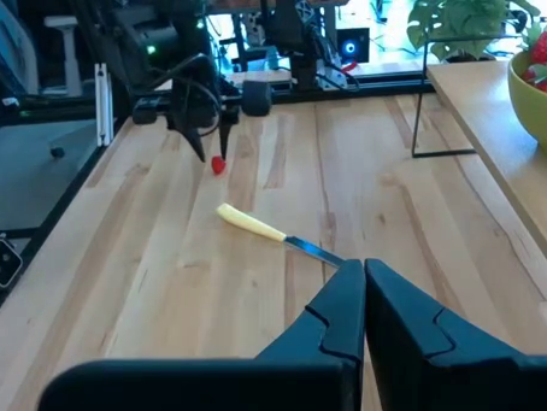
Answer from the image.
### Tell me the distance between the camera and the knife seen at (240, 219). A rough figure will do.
Approximately 51 cm.

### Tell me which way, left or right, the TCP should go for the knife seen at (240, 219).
Left.

